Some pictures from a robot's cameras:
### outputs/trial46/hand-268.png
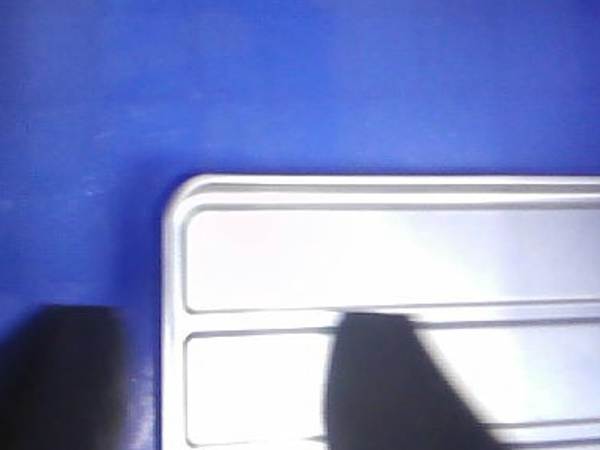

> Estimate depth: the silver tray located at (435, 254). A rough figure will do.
~267 mm
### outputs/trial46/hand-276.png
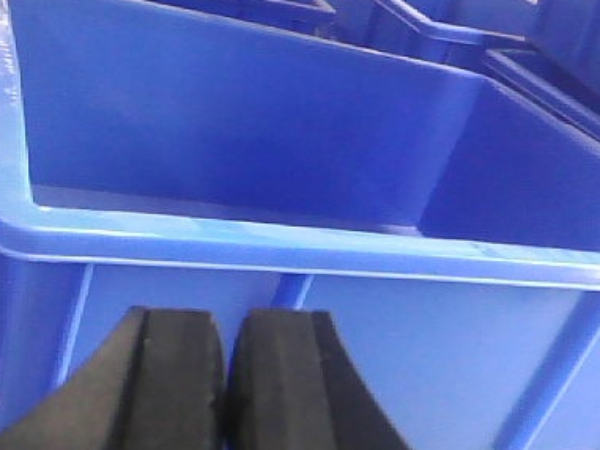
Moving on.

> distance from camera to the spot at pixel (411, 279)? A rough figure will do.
~385 mm
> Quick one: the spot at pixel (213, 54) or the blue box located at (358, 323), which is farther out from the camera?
the spot at pixel (213, 54)
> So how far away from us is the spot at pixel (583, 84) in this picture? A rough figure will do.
~802 mm
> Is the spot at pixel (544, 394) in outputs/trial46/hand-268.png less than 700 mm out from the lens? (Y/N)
Y
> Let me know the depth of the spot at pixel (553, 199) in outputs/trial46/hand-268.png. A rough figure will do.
~283 mm
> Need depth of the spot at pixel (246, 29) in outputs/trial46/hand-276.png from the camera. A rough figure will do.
~630 mm
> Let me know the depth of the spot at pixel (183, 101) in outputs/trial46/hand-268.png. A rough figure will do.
~260 mm
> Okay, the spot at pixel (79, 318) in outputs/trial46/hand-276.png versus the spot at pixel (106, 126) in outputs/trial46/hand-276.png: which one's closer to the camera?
the spot at pixel (79, 318) in outputs/trial46/hand-276.png
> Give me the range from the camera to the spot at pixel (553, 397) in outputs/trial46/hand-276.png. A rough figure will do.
~480 mm
